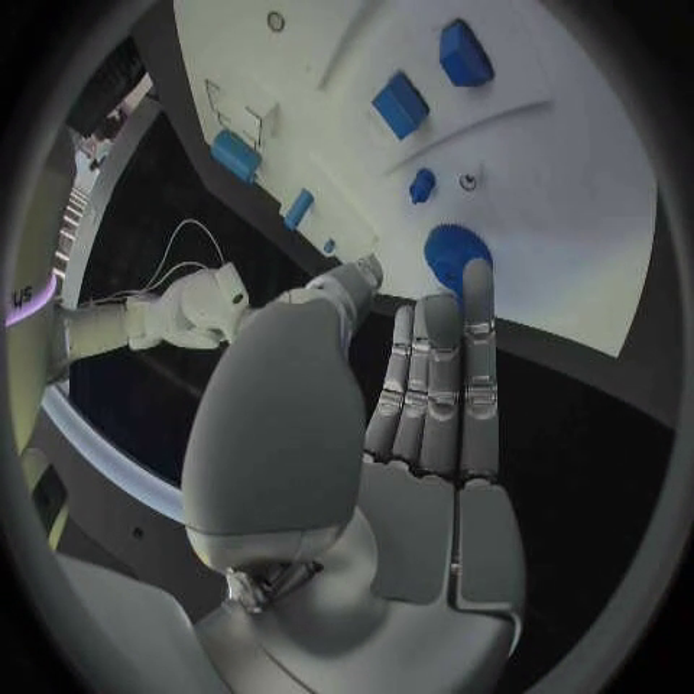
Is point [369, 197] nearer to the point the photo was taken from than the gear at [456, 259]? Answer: no
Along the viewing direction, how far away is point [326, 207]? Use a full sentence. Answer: In this image, the depth of point [326, 207] is roughly 8.4 inches.
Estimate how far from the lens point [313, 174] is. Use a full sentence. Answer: The camera is separated from point [313, 174] by 6.8 inches.
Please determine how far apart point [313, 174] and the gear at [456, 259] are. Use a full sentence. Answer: The segment joining point [313, 174] and the gear at [456, 259] has a length of 6.2 inches.
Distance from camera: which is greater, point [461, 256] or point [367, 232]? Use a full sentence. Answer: Between point [461, 256] and point [367, 232], the more distant from the lens is point [367, 232].
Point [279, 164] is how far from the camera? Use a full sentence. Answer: Point [279, 164] sits 7.3 inches from the camera.
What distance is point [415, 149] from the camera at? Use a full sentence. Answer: Seen from the camera, point [415, 149] lies at a depth of 3.6 inches.
